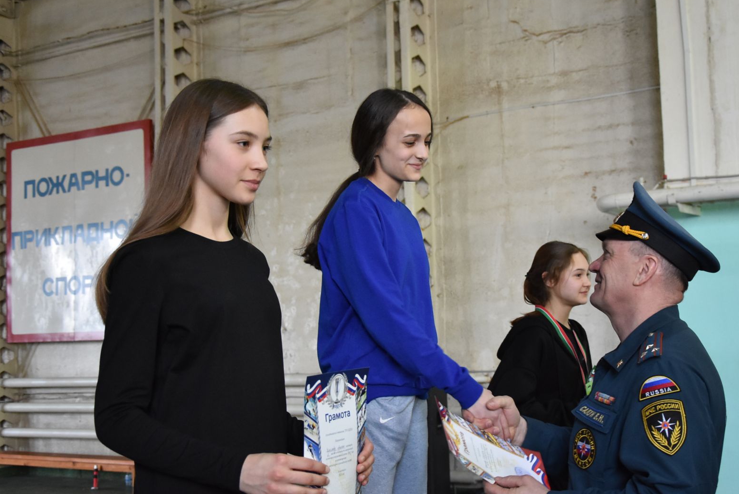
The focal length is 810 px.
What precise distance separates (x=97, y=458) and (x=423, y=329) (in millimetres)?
5869

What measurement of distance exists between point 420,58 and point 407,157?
4.13 m

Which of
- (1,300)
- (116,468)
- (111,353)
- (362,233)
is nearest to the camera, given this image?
(111,353)

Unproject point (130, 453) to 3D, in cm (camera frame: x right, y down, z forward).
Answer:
(-40, 35, 136)

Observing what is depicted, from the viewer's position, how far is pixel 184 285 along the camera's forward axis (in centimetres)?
144

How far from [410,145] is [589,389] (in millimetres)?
909

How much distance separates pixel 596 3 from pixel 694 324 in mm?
2377

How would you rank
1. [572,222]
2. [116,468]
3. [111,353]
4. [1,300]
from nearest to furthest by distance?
[111,353]
[572,222]
[116,468]
[1,300]

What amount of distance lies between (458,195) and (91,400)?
408cm

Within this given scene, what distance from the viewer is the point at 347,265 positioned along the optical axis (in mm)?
2179

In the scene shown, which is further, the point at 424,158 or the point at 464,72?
the point at 464,72

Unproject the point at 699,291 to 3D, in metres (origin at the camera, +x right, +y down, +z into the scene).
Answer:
(1.99, 0.27, 4.80)

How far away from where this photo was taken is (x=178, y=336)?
144 centimetres

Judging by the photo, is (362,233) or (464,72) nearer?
(362,233)

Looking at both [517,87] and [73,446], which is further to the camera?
[73,446]

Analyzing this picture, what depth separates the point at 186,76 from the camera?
738cm

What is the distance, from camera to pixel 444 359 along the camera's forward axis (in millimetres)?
2154

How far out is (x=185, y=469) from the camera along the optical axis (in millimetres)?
1362

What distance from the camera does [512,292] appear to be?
5937 millimetres

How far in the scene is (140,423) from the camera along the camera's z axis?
136 centimetres

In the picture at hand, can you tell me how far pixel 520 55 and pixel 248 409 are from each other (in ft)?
16.2

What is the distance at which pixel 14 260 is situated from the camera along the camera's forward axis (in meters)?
8.21

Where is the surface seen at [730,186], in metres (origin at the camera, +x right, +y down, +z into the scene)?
(2.05, -0.34, 4.53)
